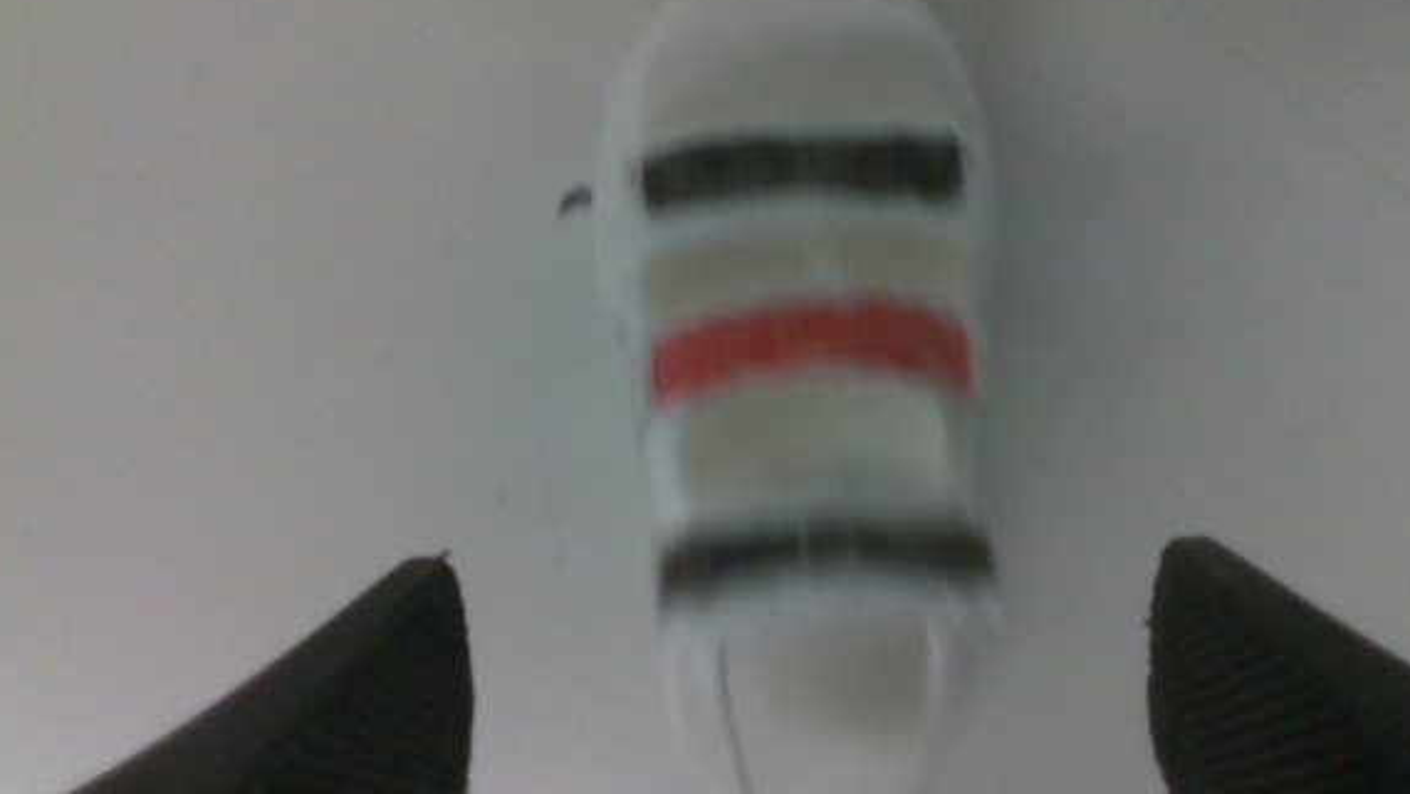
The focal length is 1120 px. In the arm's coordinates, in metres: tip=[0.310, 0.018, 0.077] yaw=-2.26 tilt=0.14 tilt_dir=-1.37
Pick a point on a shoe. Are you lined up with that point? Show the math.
Shoe: at (807, 350)
Spot straight below the gripper: (783, 547)
Error right in the picture ≈ 0.004 m
Error up in the picture ≈ 0.024 m
Picture right, in the arm's axes = (cos(yaw), sin(yaw)) = (cos(-2.26), sin(-2.26)) = (-0.636, -0.772)
Picture up, in the arm's axes = (-sin(yaw), cos(yaw)) = (0.772, -0.636)
Move = error right × picture right + error up × picture up = 0.004 × (-0.636, -0.772) + 0.024 × (0.772, -0.636) = (0.016, -0.018) m
New position = tip + move = (0.310, 0.018) + (0.016, -0.018) = (0.326, 0.000) m
Distance to move = √(0.016² + (-0.018)²) = 0.024 m
Lined up (within 0.02 m)? 0.024 ≥ 0.02, so no
